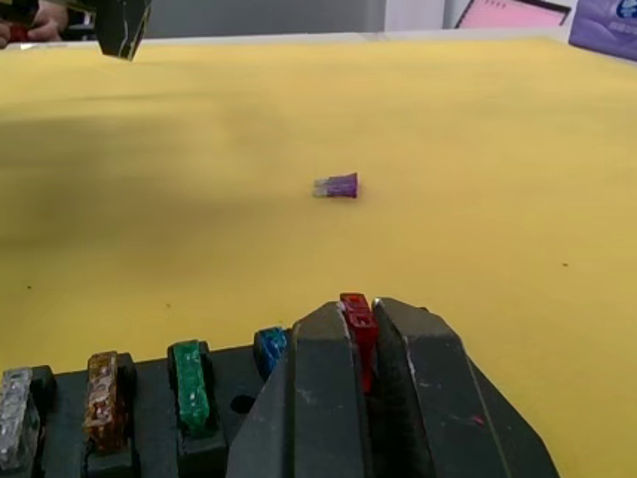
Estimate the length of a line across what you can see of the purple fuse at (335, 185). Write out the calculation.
Real size ≈ 1.8 cm
Edge pixels: (314, 185), (358, 185)
Size in pixels = 358 - 314 = 44 px
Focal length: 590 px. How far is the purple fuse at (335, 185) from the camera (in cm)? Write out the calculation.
Depth = focal length × real size / size in pixels = 590 × 1.8 / 44 = 24.1 cm
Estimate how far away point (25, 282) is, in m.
0.175
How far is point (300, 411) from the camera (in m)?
0.070
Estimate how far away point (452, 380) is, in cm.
7.2
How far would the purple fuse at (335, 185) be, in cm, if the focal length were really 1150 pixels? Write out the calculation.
Depth = focal length × real size / size in pixels = 1150 × 1.8 / 44 = 47.0 cm
